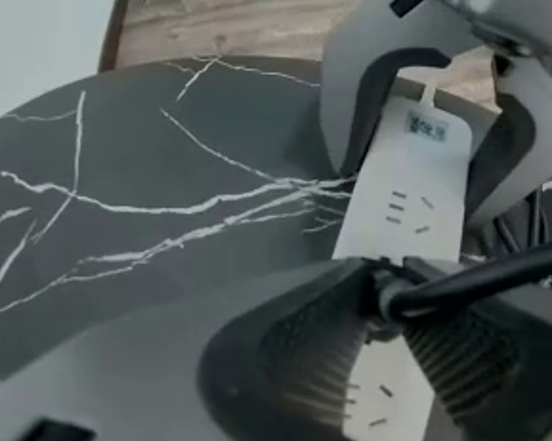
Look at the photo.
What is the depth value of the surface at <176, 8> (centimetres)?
110.6 centimetres
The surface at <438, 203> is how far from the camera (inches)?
4.8 inches
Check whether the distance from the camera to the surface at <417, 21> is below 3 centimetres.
no
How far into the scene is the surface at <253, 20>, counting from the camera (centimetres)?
105.4 centimetres
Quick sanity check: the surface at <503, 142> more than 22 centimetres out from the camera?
no
